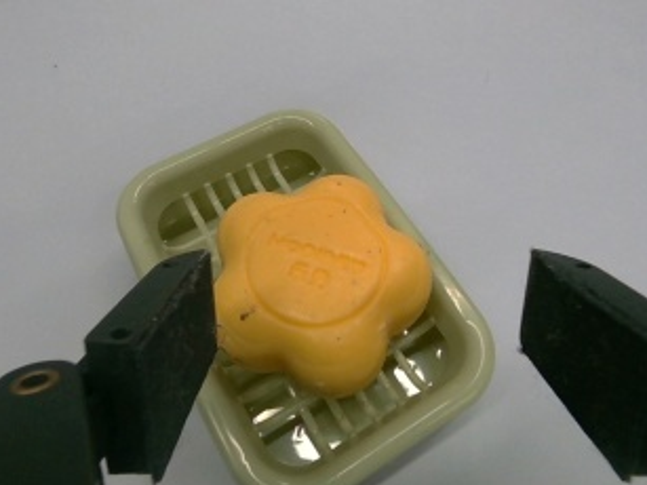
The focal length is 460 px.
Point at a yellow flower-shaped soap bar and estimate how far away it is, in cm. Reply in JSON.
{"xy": [325, 281], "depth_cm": 12.0}
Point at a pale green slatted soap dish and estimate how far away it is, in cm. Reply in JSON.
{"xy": [306, 443], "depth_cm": 14.0}
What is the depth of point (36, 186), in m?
0.193
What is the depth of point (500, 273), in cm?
17.7
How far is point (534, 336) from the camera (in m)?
0.092
